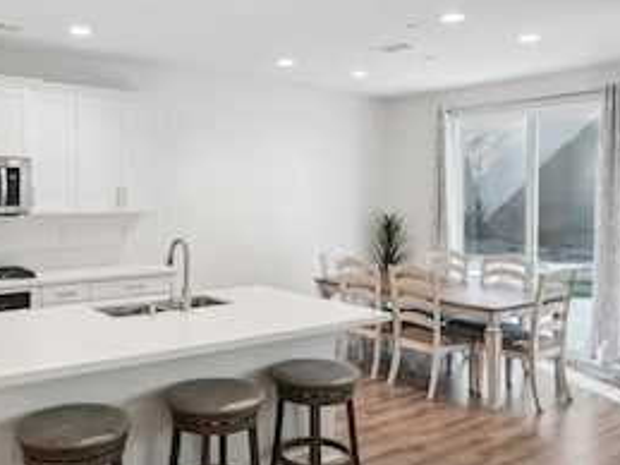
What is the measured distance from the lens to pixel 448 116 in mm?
7091

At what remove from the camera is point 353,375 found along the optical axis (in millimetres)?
3262

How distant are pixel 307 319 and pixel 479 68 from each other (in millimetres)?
3487

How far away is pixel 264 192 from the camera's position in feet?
21.6

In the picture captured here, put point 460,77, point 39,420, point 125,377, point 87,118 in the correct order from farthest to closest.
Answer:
1. point 460,77
2. point 87,118
3. point 125,377
4. point 39,420

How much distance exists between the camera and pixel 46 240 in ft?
16.8

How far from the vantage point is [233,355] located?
3317 millimetres

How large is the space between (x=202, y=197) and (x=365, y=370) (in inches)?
84.2

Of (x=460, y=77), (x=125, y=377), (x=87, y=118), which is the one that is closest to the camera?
(x=125, y=377)

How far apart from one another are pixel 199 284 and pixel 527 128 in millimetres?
3561

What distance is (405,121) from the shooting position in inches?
297

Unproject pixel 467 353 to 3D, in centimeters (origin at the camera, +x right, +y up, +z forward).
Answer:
(122, -95, 538)

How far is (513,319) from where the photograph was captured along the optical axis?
5.56m

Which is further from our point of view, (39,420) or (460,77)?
(460,77)

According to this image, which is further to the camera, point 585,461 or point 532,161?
point 532,161

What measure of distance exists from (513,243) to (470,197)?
673mm

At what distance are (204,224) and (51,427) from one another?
12.4 ft

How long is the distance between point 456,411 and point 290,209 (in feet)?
9.37

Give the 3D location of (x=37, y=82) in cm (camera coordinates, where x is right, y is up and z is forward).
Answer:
(-201, 110, 464)

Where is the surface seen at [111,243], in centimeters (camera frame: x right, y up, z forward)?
(-171, -9, 549)

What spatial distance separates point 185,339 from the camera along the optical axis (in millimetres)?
2844

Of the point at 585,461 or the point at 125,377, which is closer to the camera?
the point at 125,377

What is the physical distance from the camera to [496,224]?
7049 mm
